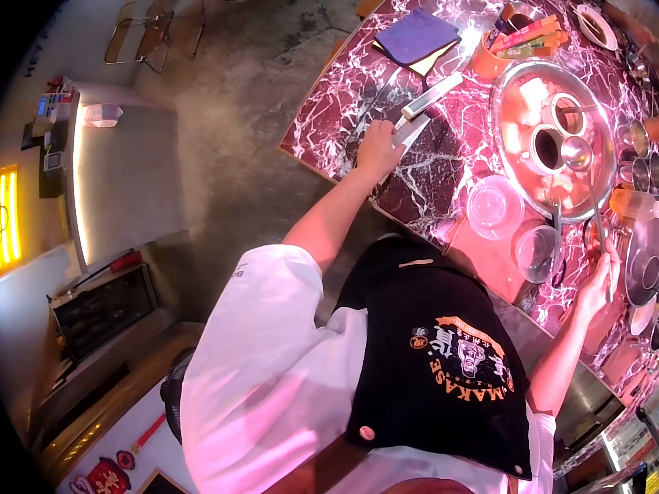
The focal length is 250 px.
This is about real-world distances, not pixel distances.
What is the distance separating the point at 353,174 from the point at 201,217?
5.143 feet

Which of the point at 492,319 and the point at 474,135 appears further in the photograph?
the point at 474,135

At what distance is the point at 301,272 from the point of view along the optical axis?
0.344 metres

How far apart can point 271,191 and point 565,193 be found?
1.451m

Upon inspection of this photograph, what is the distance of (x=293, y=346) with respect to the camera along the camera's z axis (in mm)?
225

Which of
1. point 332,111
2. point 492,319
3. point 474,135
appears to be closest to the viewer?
point 492,319

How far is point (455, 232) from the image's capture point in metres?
0.526

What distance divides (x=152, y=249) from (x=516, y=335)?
3.084 meters

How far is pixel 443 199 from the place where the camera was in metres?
0.522

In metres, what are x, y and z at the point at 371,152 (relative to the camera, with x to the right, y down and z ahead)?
(0.080, -0.184, 0.465)

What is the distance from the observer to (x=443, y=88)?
419 mm

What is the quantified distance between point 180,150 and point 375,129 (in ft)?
5.787

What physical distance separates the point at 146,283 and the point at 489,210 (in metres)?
2.694

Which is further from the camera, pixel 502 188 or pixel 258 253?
pixel 502 188

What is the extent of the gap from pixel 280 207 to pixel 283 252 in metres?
1.187

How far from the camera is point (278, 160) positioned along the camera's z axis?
1437mm

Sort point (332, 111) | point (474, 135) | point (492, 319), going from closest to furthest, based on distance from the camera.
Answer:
point (492, 319), point (474, 135), point (332, 111)

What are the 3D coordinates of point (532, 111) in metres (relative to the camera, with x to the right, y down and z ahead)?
(0.508, -0.361, 0.422)

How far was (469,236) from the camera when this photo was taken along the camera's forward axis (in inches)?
20.63

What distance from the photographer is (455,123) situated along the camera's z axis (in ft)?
1.546

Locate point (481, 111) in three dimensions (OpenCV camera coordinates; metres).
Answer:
(0.339, -0.318, 0.441)

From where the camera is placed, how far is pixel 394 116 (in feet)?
1.676

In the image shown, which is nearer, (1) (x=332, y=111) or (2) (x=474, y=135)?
(2) (x=474, y=135)
